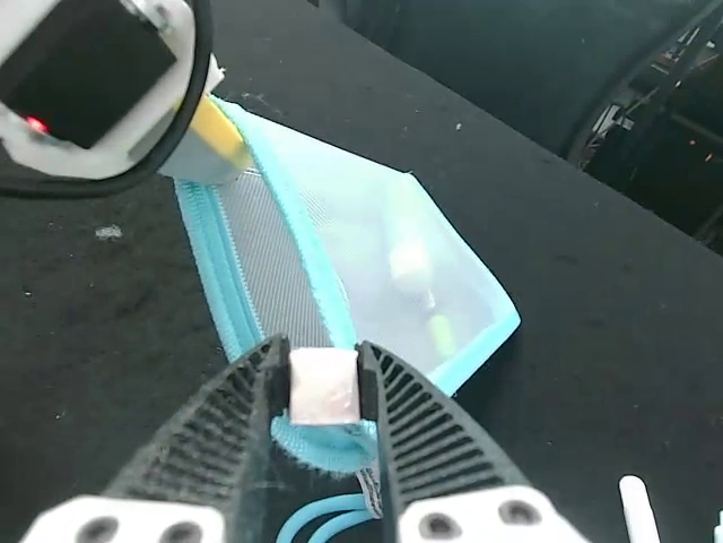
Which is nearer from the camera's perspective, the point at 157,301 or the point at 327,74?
the point at 157,301

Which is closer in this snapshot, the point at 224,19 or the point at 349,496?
the point at 349,496

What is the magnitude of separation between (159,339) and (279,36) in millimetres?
334

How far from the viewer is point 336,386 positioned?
0.410 feet

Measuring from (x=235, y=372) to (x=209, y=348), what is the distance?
5.92 inches

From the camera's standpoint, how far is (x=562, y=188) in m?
0.399

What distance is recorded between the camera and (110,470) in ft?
0.696

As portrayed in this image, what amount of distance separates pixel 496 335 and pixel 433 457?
0.682 feet

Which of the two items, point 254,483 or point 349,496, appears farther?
point 349,496

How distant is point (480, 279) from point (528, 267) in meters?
0.038

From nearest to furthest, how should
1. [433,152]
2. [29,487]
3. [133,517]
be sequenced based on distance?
[133,517], [29,487], [433,152]

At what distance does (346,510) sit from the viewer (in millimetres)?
221

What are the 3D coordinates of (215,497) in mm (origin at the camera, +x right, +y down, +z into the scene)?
(-22, 36, 81)

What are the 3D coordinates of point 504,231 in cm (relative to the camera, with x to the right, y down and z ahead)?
(10.3, -2.4, 35.3)

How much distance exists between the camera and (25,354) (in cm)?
23.2

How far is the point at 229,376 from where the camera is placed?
0.362 feet

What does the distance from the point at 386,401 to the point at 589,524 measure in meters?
0.184

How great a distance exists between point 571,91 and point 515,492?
695 millimetres

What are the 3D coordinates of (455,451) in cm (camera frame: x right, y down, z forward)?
(1.8, 3.3, 9.2)

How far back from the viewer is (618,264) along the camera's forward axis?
1.155ft

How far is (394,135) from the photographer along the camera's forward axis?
0.404 metres

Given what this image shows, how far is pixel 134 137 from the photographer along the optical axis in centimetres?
13.8

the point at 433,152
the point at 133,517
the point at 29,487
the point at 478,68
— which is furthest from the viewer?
the point at 478,68
